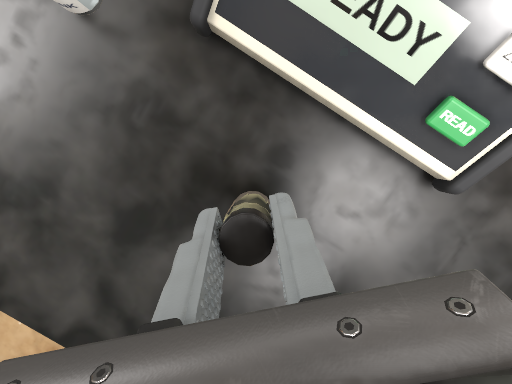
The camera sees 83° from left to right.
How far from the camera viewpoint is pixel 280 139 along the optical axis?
7.16 inches

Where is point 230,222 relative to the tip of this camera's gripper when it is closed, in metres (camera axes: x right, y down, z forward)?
(-0.007, 0.000, -0.027)

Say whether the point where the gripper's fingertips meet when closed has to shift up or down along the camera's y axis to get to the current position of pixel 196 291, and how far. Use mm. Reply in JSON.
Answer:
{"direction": "down", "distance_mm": 19}

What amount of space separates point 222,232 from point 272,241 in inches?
0.88

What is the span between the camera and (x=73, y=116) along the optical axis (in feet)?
0.603

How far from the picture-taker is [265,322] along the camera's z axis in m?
0.060

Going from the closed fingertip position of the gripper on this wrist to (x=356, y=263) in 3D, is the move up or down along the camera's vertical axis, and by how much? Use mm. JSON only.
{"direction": "down", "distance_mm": 35}

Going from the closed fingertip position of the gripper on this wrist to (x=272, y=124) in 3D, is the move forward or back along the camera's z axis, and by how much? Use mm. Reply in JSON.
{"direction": "forward", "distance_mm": 29}

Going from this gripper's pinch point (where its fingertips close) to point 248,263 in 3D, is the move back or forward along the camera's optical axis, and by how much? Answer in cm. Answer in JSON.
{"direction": "back", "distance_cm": 2.4}

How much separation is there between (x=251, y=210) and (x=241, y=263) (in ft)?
0.079

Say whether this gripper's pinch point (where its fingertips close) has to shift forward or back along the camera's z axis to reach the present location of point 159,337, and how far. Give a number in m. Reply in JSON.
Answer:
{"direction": "back", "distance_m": 0.089}

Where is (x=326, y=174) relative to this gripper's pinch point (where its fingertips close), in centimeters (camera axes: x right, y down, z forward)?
(5.0, -2.5, 3.2)

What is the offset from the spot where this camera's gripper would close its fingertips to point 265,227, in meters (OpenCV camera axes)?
(0.009, 0.002, -0.027)

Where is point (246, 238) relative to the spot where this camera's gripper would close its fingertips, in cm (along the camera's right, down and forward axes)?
(0.0, 0.7, -2.6)

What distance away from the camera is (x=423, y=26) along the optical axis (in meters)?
0.126

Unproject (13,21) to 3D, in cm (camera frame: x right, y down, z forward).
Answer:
(-14.9, -10.5, 17.6)

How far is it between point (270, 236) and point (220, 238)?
0.022 m

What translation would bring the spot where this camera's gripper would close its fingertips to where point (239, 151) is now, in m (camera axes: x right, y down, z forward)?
(-0.006, -0.039, 0.032)

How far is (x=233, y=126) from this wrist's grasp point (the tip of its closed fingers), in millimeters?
63

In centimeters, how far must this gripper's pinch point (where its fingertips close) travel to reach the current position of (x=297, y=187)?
4.9
